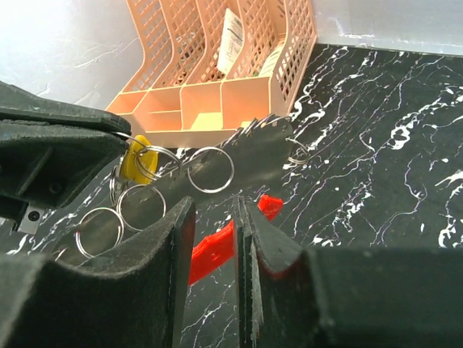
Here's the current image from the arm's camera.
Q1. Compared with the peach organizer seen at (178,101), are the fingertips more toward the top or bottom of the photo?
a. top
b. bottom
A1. b

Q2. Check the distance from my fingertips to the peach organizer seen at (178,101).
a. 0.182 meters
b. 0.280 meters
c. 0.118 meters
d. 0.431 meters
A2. d

